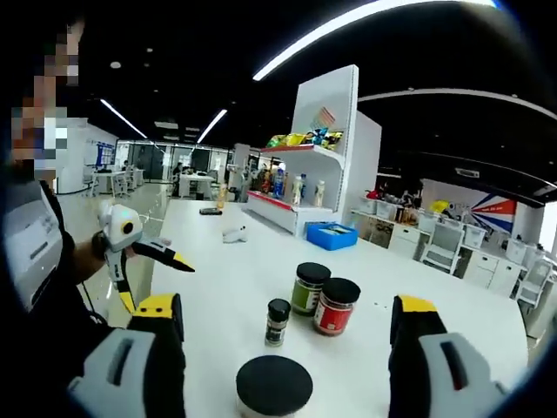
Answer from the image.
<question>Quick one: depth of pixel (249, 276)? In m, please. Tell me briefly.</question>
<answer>The depth is 0.566 metres.</answer>
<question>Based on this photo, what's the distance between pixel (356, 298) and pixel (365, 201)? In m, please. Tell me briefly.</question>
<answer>My estimate is 2.593 metres.</answer>
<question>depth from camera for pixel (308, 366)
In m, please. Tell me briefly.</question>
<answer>0.254 metres.</answer>
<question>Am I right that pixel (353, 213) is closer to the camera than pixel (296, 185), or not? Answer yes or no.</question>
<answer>No.</answer>
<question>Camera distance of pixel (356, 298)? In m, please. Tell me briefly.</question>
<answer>0.325 metres.</answer>
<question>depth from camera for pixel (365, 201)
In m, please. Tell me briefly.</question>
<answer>The depth is 2.666 metres.</answer>
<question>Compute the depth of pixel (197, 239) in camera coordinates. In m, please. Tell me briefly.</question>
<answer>I'd estimate 0.767 metres.</answer>
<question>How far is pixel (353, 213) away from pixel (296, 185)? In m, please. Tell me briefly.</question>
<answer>Approximately 2.262 metres.</answer>
